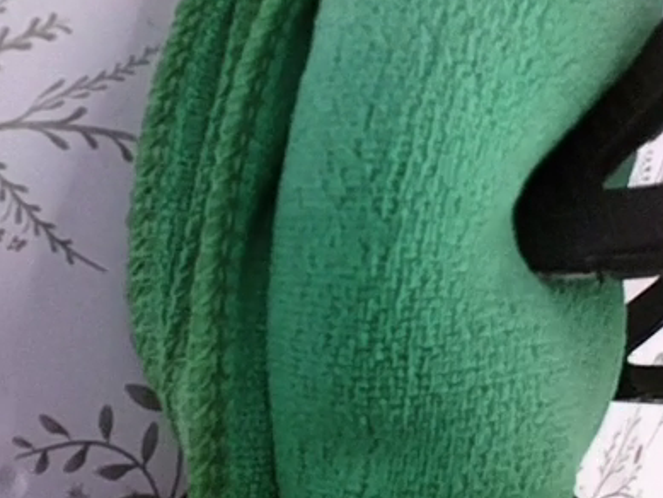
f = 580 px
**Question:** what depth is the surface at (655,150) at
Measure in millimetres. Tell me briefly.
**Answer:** The depth of the surface at (655,150) is 204 millimetres.

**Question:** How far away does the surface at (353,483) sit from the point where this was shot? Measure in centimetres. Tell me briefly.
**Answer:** The distance from the camera to the surface at (353,483) is 7.1 centimetres.

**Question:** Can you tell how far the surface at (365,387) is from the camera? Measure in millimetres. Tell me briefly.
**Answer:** In camera coordinates, the surface at (365,387) has a depth of 70 millimetres.

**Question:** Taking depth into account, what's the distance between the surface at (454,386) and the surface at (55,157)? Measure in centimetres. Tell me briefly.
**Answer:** The 3D distance between the surface at (454,386) and the surface at (55,157) comes to 6.7 centimetres.

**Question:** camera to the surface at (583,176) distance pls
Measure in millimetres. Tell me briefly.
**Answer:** The surface at (583,176) sits 77 millimetres from the camera.

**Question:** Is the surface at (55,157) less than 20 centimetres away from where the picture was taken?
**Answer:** Yep.

